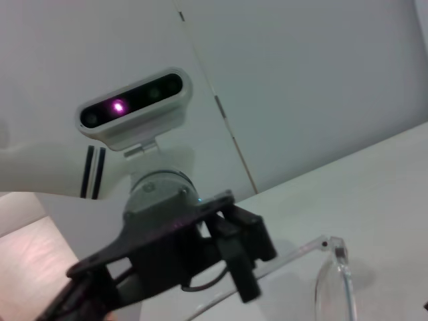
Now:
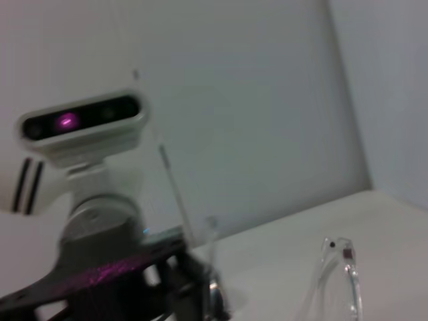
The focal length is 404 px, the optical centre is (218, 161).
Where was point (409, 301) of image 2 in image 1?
out of view
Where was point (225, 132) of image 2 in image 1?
[279, 75]
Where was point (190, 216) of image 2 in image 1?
[250, 163]
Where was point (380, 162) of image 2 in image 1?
out of view
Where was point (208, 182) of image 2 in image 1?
[265, 128]
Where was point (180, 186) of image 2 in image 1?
[238, 135]
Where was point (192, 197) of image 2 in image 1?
[250, 145]
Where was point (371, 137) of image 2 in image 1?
out of view
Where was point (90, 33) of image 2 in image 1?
out of view
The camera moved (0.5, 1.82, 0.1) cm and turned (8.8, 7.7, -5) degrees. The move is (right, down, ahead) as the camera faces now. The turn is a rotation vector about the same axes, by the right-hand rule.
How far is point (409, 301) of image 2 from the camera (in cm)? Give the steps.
Match in image 1: out of view, so can't triangulate
Depth by eye: about 46.7 cm
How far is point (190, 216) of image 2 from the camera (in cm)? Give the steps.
Match in image 1: (250, 163)
Lens distortion: small
Without the rotation = (250, 163) rotated by (-8.8, -7.7, 5) degrees = (193, 226)
Disparity in y = 226 - 216 = 10 px
Pixels from centre = 226 - 161 = 65 px
Depth = (focal length * move down - pixels from centre * move ahead) / disparity = (404 * 1.82 - 65 * 0.1) / 10 = (735.28 - 6.5) / 10 = 728.78 / 10 = 72.9 cm
